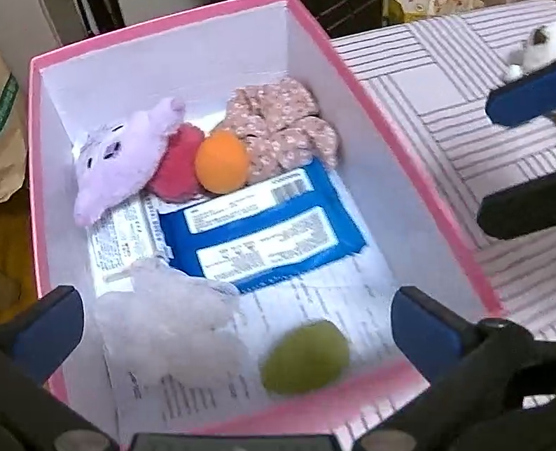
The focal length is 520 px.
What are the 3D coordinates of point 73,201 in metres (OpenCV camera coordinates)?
(-0.148, -0.016, 0.359)

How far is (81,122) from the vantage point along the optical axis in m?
0.403

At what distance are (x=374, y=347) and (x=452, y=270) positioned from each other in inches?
3.52

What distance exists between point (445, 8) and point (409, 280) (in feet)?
3.752

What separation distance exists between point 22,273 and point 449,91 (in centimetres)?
104.3

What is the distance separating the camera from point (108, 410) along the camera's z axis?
0.930 feet

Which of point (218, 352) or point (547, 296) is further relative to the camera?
point (547, 296)

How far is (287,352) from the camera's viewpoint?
0.996ft

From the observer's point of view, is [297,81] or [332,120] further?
[297,81]

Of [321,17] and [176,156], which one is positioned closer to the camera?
[176,156]

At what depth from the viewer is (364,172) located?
13.38 inches

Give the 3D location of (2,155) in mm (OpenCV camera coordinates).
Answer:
(-585, -140, 997)

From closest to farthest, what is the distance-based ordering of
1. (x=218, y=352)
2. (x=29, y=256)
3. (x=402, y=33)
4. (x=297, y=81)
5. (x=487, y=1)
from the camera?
1. (x=218, y=352)
2. (x=297, y=81)
3. (x=402, y=33)
4. (x=29, y=256)
5. (x=487, y=1)

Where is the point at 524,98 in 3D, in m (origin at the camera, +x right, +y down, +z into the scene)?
(0.095, -0.046, 0.180)

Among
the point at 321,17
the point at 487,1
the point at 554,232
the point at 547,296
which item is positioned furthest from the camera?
the point at 487,1

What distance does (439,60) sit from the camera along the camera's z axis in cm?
48.3

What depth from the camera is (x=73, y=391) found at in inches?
9.02

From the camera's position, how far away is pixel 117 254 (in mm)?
348

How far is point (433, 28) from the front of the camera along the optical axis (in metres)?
0.512

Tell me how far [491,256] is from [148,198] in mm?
260

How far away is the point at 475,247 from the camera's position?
0.367 metres

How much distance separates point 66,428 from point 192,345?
0.777 feet

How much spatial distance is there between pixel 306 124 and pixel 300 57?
0.054 metres
